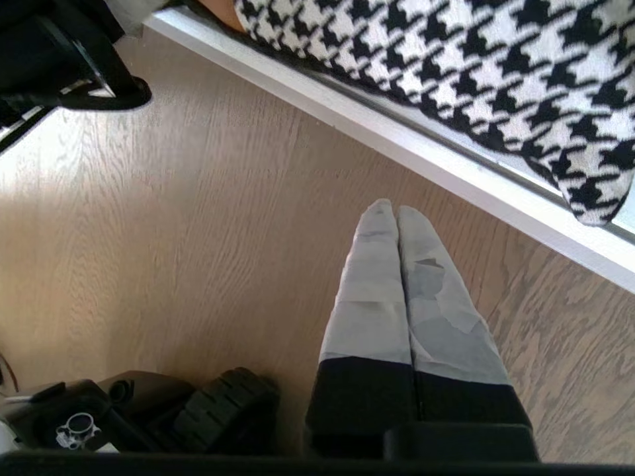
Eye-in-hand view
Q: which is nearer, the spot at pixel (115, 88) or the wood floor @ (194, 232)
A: The spot at pixel (115, 88).
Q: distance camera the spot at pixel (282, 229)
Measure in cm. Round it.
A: 50 centimetres.
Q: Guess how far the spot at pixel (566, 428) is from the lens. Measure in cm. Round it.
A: 36 centimetres.
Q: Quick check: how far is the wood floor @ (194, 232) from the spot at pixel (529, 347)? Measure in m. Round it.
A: 0.43 metres.
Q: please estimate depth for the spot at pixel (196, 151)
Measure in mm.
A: 553 millimetres.
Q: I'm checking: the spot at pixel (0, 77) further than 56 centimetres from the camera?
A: No.
